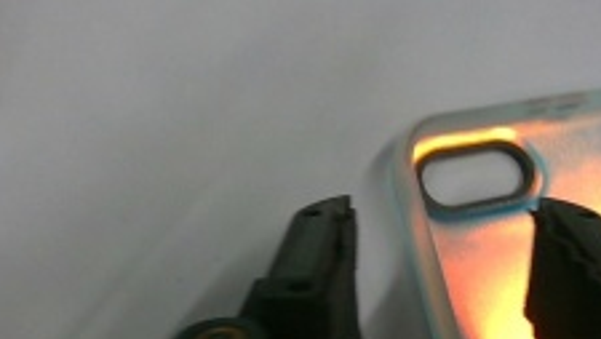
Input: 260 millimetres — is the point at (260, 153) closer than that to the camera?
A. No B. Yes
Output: B. Yes
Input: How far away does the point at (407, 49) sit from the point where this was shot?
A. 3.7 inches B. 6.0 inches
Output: B. 6.0 inches
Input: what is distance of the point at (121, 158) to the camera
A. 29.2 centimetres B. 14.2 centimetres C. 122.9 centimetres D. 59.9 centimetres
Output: B. 14.2 centimetres
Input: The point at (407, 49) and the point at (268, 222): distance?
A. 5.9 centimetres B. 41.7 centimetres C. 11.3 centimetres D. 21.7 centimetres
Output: A. 5.9 centimetres
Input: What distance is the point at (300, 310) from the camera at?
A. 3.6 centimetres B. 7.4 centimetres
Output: B. 7.4 centimetres
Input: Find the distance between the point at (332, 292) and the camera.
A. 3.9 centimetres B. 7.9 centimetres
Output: B. 7.9 centimetres
